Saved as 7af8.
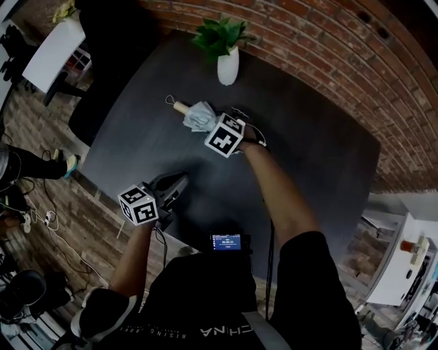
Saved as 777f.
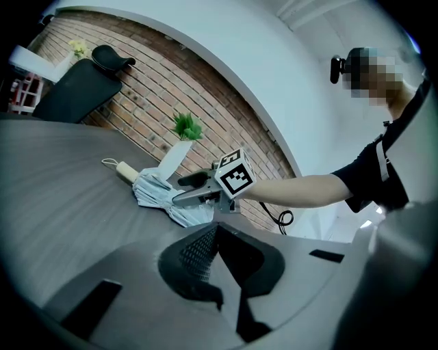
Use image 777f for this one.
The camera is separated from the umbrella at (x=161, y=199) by 228 millimetres.
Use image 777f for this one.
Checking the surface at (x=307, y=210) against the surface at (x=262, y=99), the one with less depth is the surface at (x=262, y=99).
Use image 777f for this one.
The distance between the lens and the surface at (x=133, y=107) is 446 millimetres.
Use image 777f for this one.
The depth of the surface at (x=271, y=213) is 1091 millimetres.
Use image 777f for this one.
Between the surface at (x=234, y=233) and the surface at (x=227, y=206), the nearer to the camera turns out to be the surface at (x=234, y=233).
